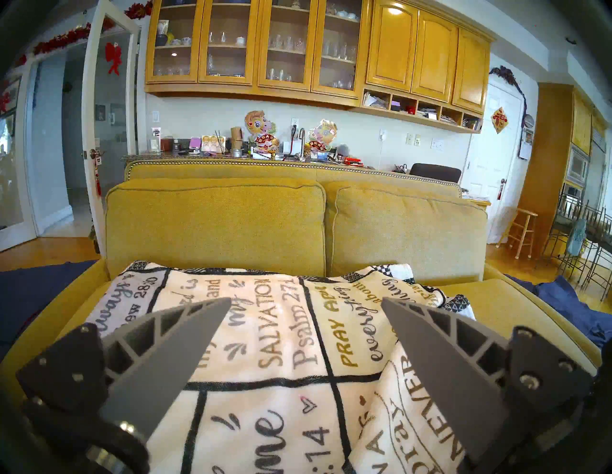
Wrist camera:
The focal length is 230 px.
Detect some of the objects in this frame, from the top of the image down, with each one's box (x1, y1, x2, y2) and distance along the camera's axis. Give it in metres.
- wooden wall cabinet: [366, 0, 418, 91], 1.643 m
- wooden wall cabinet: [145, 0, 204, 83], 1.507 m
- wooden wall cabinet: [198, 0, 259, 85], 1.529 m
- wooden wall cabinet: [311, 0, 369, 98], 1.727 m
- wooden wall cabinet: [411, 10, 458, 102], 1.746 m
- wooden wall cabinet: [452, 28, 490, 113], 1.899 m
- colorful cartoon figure decoration: [105, 42, 122, 75], 1.280 m
- colorful cartoon figure decoration: [491, 107, 508, 134], 2.350 m
- colorful cartoon figure decoration: [245, 111, 279, 153], 2.068 m
- colorful cartoon figure decoration: [304, 119, 337, 156], 2.186 m
- yellow sofa: [0, 159, 601, 403], 0.688 m
- black chair: [409, 163, 461, 183], 1.603 m
- yellow sofa cushion: [106, 178, 326, 278], 0.639 m
- yellow sofa cushion: [325, 182, 487, 285], 0.730 m
- white printed blanket: [87, 261, 474, 474], 0.299 m
- yellow sofa cushion: [441, 278, 596, 375], 0.552 m

